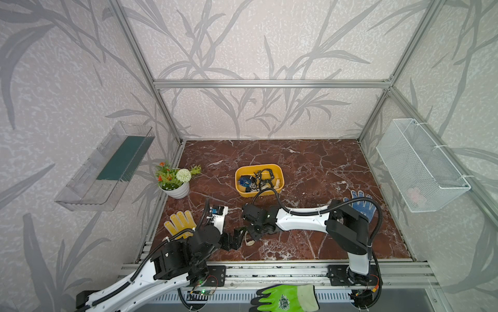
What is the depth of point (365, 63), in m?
0.909
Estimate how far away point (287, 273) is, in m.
0.766
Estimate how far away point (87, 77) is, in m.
0.627
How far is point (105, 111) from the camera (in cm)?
69.7
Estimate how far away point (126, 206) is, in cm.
80.9
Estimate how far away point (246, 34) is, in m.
0.814
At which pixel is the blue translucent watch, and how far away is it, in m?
(246, 181), 0.974 m
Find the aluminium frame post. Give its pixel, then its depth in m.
(124, 21), 0.747 m
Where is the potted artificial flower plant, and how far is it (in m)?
(175, 183), 0.901 m
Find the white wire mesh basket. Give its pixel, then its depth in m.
(419, 179), 0.799 m
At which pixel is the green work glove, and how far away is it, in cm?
(269, 298), 69.2 cm
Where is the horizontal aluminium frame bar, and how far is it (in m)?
(158, 84), 0.947 m
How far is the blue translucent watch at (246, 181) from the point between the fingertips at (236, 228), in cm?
28.8
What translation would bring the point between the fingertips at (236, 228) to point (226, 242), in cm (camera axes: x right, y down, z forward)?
-1.8, 0.6, -10.4
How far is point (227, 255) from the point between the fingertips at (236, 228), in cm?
16.6
